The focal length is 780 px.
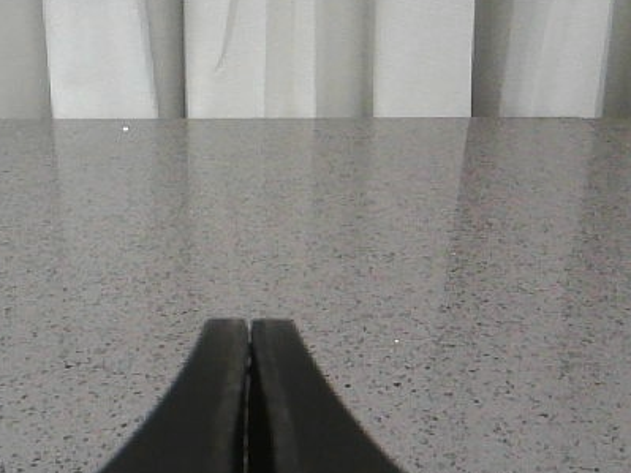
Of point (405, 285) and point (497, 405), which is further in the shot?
point (405, 285)

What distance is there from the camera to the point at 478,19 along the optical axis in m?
0.746

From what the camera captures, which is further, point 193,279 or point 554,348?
point 193,279

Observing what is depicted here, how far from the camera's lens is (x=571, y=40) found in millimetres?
741

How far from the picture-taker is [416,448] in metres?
0.314

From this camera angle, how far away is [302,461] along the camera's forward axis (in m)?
0.078

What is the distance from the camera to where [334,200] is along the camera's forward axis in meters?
0.554

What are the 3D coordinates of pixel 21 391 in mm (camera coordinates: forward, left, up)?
(332, 127, -67)

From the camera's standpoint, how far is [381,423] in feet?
1.071

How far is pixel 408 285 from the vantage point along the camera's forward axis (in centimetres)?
44.0

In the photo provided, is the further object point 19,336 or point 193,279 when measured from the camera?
point 193,279

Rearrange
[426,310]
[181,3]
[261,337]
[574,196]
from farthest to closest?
[181,3]
[574,196]
[426,310]
[261,337]

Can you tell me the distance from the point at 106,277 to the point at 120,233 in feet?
0.202

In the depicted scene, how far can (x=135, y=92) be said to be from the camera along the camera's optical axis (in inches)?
28.65

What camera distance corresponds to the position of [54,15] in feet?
2.250

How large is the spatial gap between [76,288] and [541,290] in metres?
0.254

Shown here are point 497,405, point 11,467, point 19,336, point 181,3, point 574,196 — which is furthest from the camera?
point 181,3

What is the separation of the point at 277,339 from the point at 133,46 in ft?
2.136

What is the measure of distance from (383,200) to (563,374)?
8.56 inches

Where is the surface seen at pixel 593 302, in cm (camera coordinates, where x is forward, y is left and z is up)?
(43.3, -14.6, -3.4)

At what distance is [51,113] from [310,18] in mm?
268

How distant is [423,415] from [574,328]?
115 millimetres

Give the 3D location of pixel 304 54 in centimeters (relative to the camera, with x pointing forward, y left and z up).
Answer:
(72.5, 1.0, 17.1)
